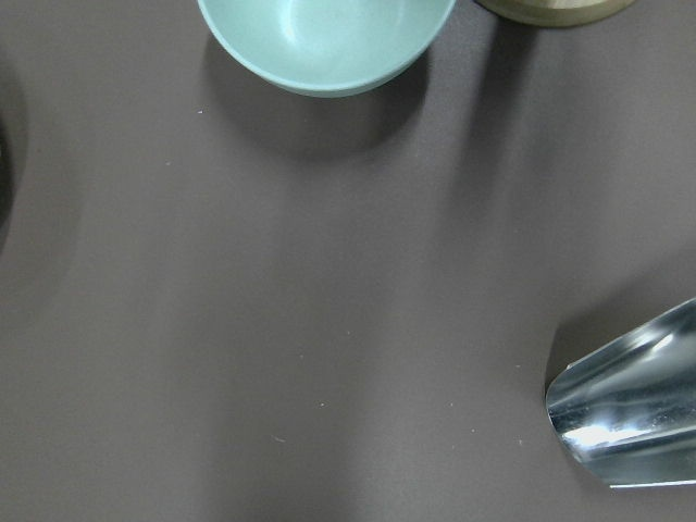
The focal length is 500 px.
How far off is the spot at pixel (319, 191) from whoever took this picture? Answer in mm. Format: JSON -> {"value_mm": 301}
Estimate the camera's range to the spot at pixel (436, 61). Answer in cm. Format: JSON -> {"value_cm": 30.1}
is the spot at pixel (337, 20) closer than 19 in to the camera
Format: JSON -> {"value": true}
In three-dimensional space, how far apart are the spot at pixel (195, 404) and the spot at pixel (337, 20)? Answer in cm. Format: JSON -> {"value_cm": 24.6}
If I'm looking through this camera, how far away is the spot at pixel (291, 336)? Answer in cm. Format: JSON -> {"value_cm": 29.9}
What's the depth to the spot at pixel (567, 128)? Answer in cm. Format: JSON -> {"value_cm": 29.5}
